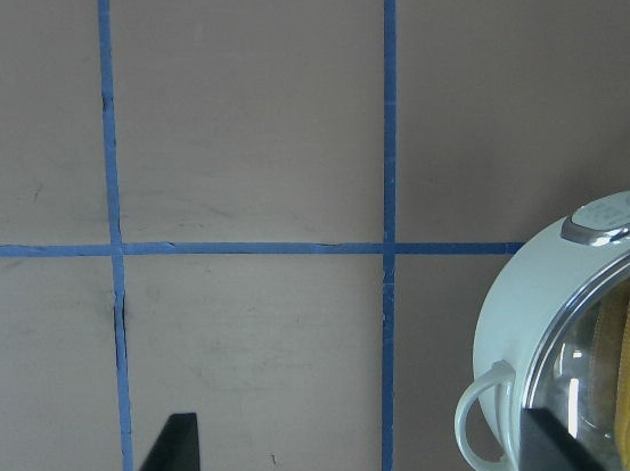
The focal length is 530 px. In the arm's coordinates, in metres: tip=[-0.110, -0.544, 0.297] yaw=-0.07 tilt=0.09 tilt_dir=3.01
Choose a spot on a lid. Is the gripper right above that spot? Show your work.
Lid: at (603, 369)
Where the gripper would land: (358, 266)
Gap right in the image ~ 0.185 m
Gap up in the image ~ -0.071 m
Image right, in the arm's axes = (cos(yaw), sin(yaw)) = (cos(-0.07), sin(-0.07)) = (0.998, -0.070)
Image up, in the arm's axes = (-sin(yaw), cos(yaw)) = (0.070, 0.998)
Move = gap right * image right + gap up * image up = 0.185 * (0.998, -0.070) + (-0.071) * (0.070, 0.998) = (0.180, -0.084) m
Goal = tip + move = (-0.110, -0.544) + (0.180, -0.084) = (0.070, -0.628) m
Distance to move = sqrt(0.180**2 + (-0.084)**2) = 0.199 m
Lined up (within 0.02 m)? 0.199 >= 0.02, so no
